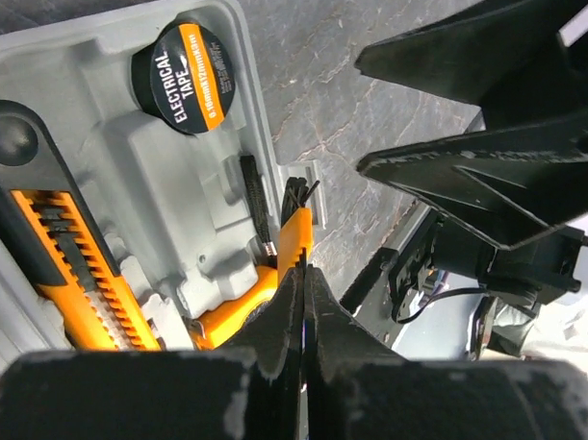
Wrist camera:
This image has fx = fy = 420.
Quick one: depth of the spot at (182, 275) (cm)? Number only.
18.8
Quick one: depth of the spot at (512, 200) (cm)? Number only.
16.6
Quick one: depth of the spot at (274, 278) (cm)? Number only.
22.8
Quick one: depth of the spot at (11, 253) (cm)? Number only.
13.0
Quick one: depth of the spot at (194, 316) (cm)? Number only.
19.8
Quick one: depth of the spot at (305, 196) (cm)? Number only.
17.0
